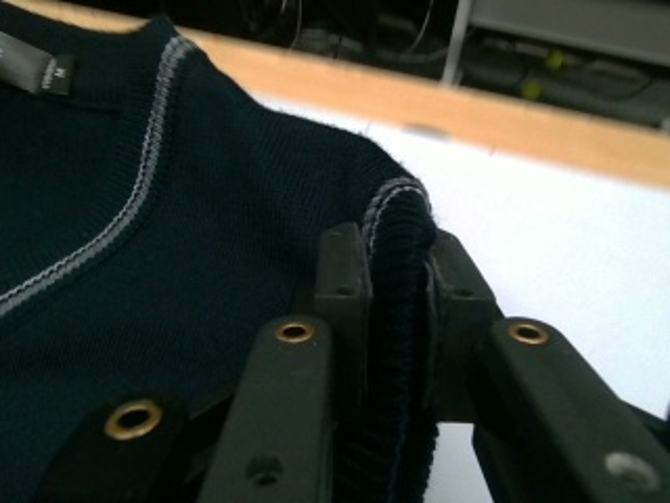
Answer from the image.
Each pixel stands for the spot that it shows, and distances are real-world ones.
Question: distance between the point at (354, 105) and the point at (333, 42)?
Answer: 156.5 centimetres

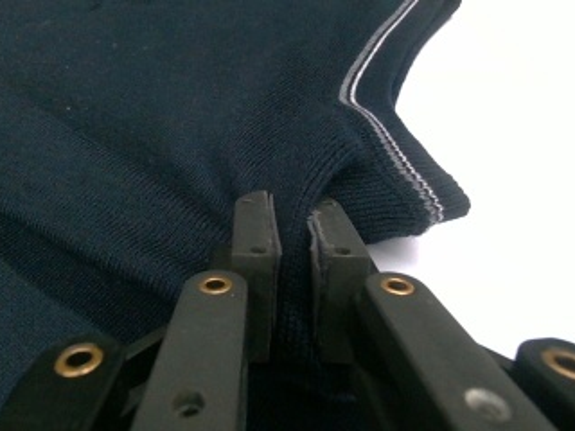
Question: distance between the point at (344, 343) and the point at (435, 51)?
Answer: 21.9 centimetres

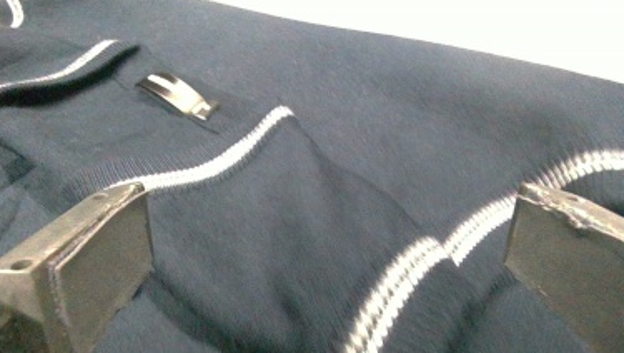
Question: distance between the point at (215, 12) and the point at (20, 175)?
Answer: 20.1 centimetres

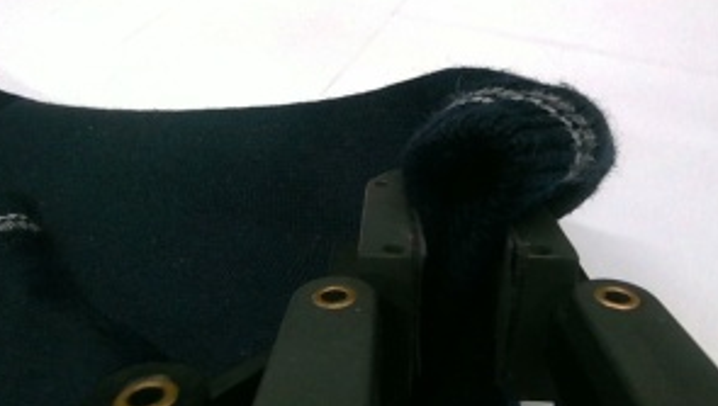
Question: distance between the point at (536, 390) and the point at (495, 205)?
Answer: 3.1 centimetres

